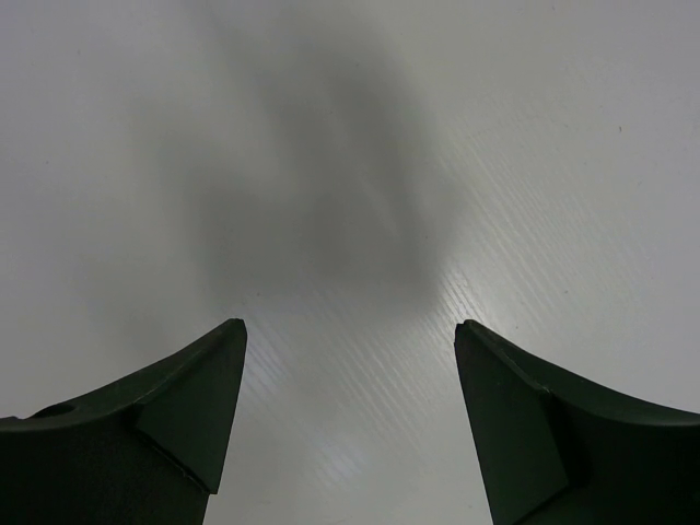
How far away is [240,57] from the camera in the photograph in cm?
19.2

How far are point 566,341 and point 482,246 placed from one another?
6.6 centimetres

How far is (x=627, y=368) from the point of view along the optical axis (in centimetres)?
21.7

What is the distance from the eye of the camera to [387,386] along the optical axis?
0.221m

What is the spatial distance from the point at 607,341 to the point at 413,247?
0.360ft

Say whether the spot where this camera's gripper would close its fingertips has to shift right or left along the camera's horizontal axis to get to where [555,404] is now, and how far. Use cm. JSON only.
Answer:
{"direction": "right", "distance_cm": 3.9}

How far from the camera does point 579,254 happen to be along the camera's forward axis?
0.207 m

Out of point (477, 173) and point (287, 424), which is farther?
point (287, 424)

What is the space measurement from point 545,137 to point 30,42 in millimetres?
237

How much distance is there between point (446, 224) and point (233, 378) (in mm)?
121

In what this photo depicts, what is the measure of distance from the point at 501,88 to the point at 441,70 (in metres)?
0.028

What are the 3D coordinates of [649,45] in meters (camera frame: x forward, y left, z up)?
(0.188, -0.129, 0.099)

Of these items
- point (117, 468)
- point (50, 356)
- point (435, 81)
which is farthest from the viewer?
point (50, 356)

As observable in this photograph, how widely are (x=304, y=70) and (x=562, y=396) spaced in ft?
0.560

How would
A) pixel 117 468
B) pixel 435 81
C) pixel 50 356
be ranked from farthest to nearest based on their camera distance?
pixel 50 356 → pixel 435 81 → pixel 117 468

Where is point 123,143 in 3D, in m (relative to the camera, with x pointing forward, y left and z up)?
(0.200, 0.110, 0.058)

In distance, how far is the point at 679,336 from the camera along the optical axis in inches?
8.41

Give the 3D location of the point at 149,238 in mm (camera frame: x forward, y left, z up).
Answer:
(208, 102, 14)

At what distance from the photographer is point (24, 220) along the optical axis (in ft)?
0.681

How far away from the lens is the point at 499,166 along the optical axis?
0.199 metres

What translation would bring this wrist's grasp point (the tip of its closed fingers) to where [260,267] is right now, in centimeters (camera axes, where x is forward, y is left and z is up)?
(6.1, 4.5, 2.2)

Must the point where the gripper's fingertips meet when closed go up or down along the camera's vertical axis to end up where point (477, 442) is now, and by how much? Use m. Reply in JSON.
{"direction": "down", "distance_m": 0.030}

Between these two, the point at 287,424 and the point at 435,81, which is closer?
the point at 435,81

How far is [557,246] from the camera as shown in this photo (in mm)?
206

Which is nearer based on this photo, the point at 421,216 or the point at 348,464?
the point at 421,216

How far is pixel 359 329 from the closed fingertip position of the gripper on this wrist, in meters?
0.068

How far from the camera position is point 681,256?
20.6 cm
